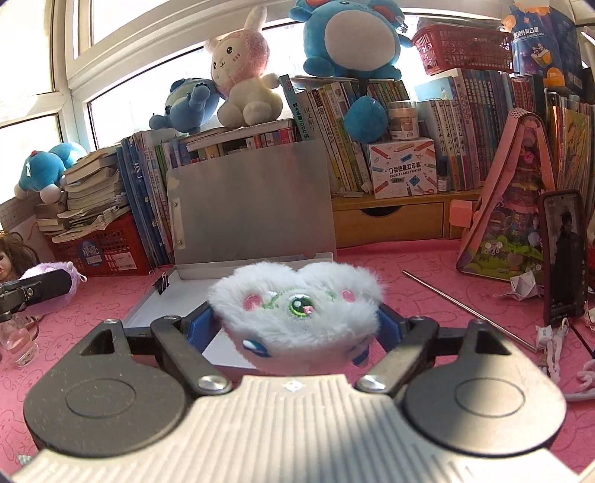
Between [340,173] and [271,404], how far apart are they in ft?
1.660

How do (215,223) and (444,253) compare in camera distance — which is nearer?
(444,253)

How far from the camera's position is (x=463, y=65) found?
37.7 centimetres

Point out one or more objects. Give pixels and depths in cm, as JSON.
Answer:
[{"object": "black binder clip", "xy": [162, 284], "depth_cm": 44.5}, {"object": "books", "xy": [335, 123], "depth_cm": 48.2}, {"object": "box floor", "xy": [179, 301], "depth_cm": 43.1}, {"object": "white plush", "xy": [298, 308], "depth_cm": 10.7}]

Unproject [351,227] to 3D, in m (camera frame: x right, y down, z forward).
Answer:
(0.102, -0.017, 0.487)

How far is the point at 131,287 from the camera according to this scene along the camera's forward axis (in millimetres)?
512

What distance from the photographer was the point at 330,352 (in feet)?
0.329

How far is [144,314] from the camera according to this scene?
0.385 meters

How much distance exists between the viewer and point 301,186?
0.455 metres

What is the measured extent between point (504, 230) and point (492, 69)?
0.335m

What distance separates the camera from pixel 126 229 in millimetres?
517

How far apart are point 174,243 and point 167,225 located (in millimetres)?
52

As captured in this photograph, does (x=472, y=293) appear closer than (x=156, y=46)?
Yes

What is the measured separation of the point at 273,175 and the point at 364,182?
6.84 inches

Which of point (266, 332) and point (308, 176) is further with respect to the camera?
point (308, 176)

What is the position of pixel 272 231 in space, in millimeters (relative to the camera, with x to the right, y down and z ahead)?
(-38, -9, 479)

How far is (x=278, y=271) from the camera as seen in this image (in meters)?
0.126

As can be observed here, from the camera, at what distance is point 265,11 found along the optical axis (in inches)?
18.64
